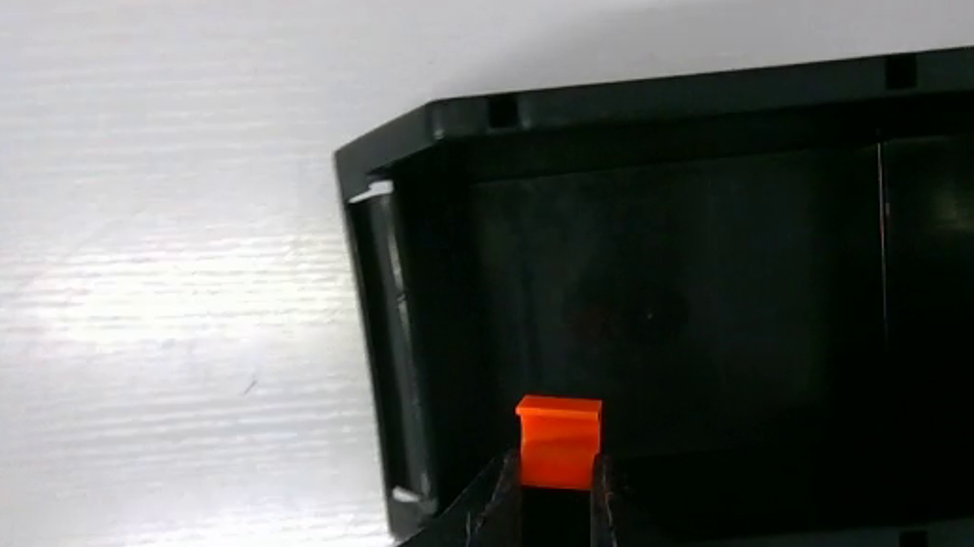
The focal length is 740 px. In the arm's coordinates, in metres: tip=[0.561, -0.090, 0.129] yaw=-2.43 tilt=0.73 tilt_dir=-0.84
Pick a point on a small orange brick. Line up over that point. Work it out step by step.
Small orange brick: at (559, 437)
Going straight down, the gripper lands at: (556, 471)
Gap right in the picture: about 0.001 m
Gap up in the picture: about 0.009 m
Picture right, in the arm's axes = (cos(yaw), sin(yaw)) = (cos(-2.43), sin(-2.43)) = (-0.757, -0.653)
Picture up, in the arm's axes = (-sin(yaw), cos(yaw)) = (0.653, -0.757)
Move = gap right * picture right + gap up * picture up = 0.001 * (-0.757, -0.653) + 0.009 * (0.653, -0.757) = (0.005, -0.007) m
New position = tip + move = (0.561, -0.090) + (0.005, -0.007) = (0.566, -0.097) m
Distance to move = sqrt(0.005^2 + (-0.007)^2) = 0.009 m
Lined up before moving (within 0.02 m)? 0.009 < 0.02, so yes
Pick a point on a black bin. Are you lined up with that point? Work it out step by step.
Black bin: at (719, 111)
Going straight down, the gripper lands at: (556, 471)
Gap right in the picture: about 0.035 m
Gap up in the picture: about 0.076 m
Picture right, in the arm's axes = (cos(yaw), sin(yaw)) = (cos(-2.43), sin(-2.43)) = (-0.757, -0.653)
Picture up, in the arm's axes = (-sin(yaw), cos(yaw)) = (0.653, -0.757)
Move = gap right * picture right + gap up * picture up = 0.035 * (-0.757, -0.653) + 0.076 * (0.653, -0.757) = (0.023, -0.080) m
New position = tip + move = (0.561, -0.090) + (0.023, -0.080) = (0.584, -0.170) m
Distance to move = sqrt(0.023^2 + (-0.080)^2) = 0.083 m
Lined up (within 0.02 m)? 0.083 >= 0.02, so no
